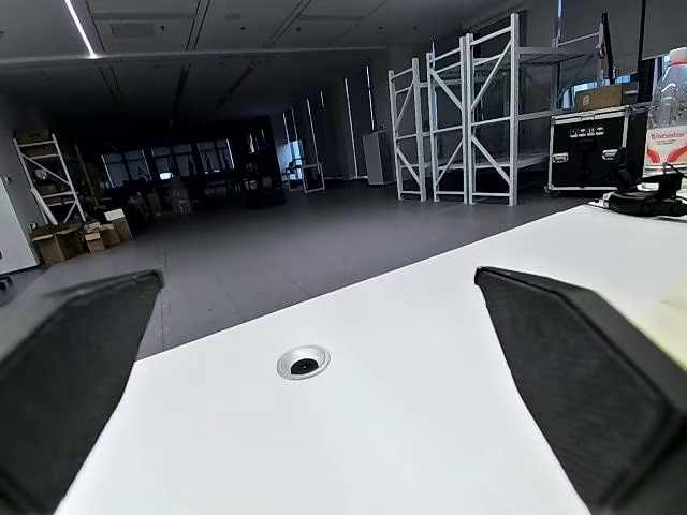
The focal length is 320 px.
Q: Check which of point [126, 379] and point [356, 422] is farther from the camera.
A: I'd go with point [356, 422].
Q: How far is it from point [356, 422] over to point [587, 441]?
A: Roughly 26.3 centimetres in a straight line.
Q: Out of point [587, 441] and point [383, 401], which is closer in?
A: Going with point [587, 441].
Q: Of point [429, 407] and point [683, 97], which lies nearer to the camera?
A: Point [429, 407] is nearer the lens.
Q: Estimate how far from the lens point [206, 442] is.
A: I'd say 29.9 centimetres.
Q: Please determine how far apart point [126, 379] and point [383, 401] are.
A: It comes to 27.3 centimetres.
